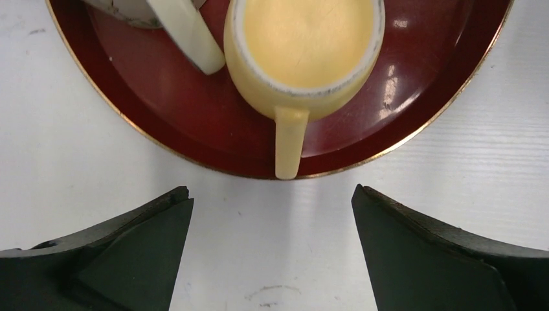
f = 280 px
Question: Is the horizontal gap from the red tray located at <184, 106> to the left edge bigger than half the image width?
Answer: no

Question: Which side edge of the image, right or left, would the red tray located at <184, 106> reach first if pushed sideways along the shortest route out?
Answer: left

